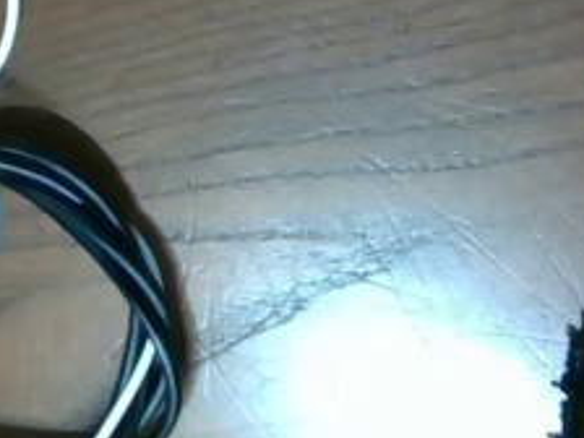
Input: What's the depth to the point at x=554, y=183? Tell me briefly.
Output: About 7.9 inches.
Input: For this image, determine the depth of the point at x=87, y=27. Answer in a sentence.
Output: It's 8.2 inches away.
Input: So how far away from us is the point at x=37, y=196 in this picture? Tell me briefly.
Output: Close to 8.5 inches.
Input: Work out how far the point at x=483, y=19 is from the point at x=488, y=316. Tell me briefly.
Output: Close to 2.7 inches.
